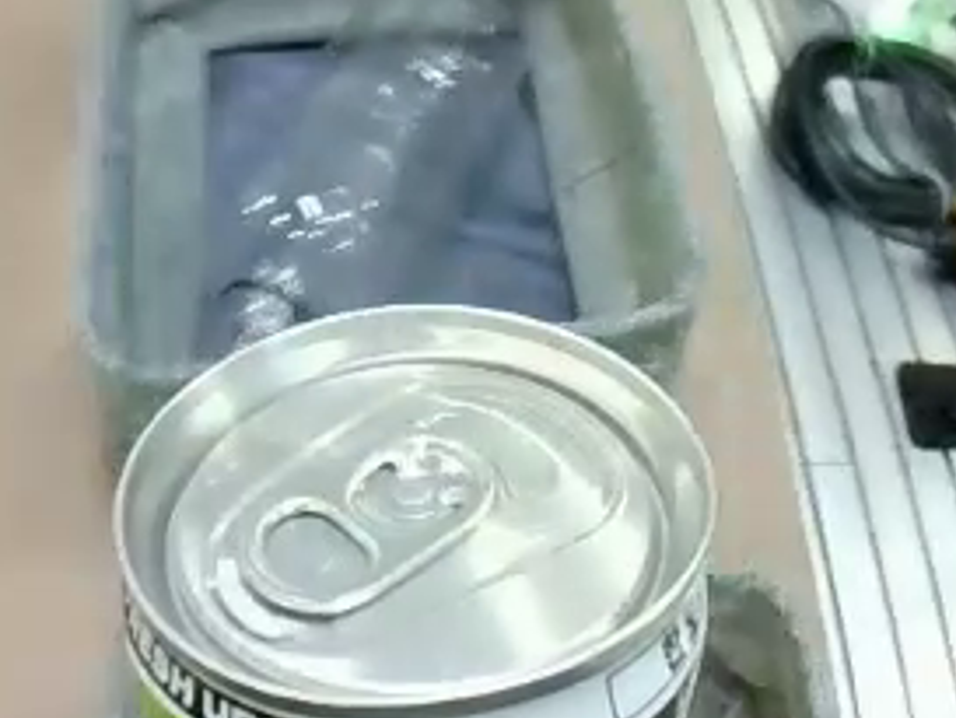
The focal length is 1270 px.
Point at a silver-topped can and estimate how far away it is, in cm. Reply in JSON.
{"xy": [418, 569], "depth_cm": 11.0}
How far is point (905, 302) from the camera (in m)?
0.717
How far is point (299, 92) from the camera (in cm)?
60.1
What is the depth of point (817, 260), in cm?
73.2
